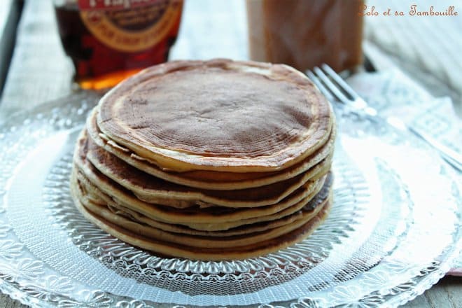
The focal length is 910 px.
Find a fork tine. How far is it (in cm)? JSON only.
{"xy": [331, 85], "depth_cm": 58.4}
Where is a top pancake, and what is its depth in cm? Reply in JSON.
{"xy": [217, 116], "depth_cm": 44.8}
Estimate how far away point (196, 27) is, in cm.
73.7
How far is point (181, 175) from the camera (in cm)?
41.7
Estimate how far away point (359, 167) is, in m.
0.496
